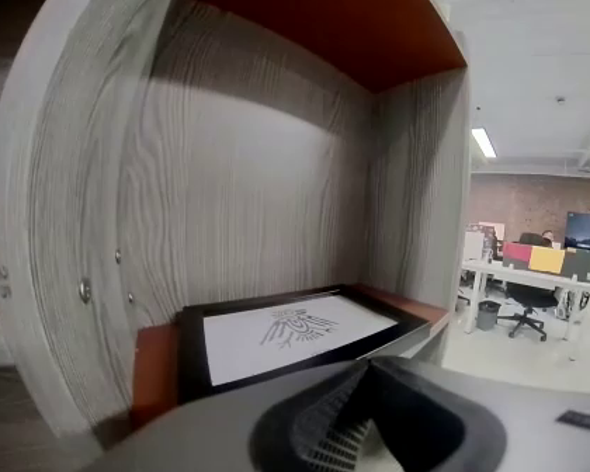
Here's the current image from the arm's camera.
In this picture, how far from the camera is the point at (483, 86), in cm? 154.0
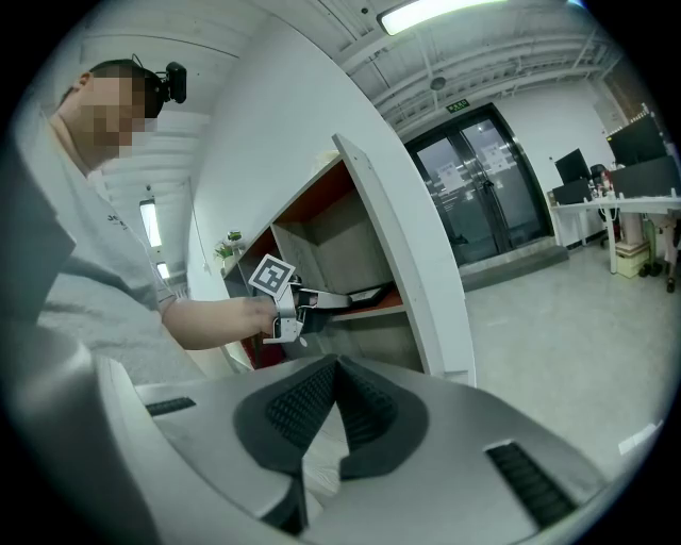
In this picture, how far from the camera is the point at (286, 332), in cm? 26.4
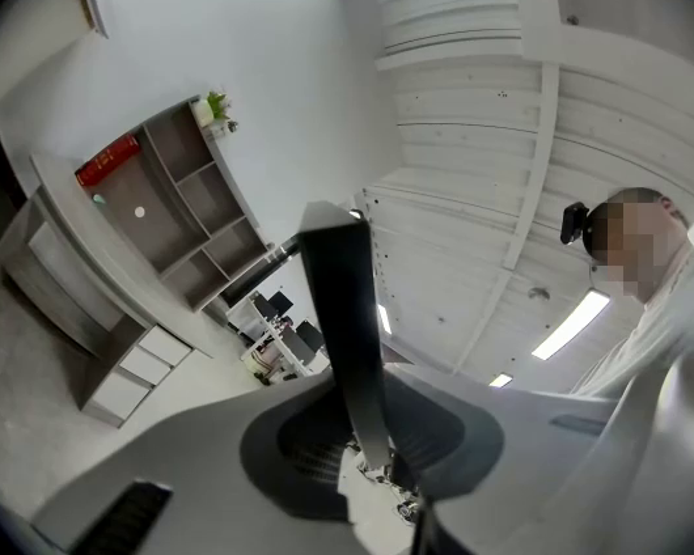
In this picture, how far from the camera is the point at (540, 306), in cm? 165.2
